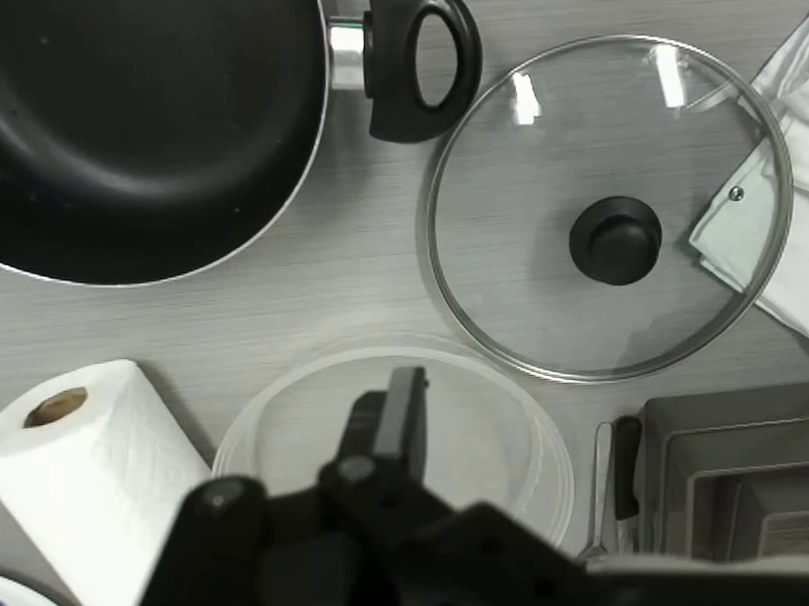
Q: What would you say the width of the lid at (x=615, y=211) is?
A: 24.9 centimeters
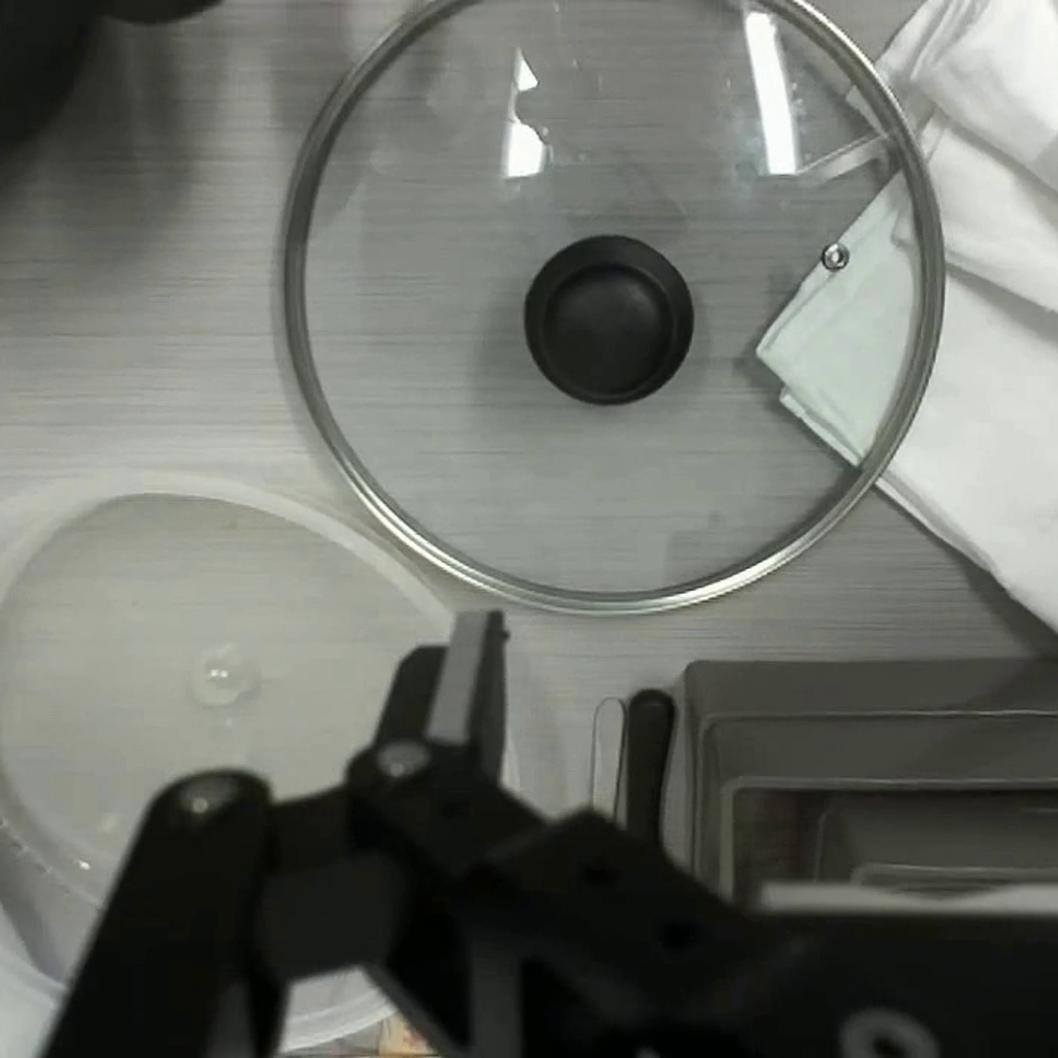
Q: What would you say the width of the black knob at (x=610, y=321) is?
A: 5.9 centimeters
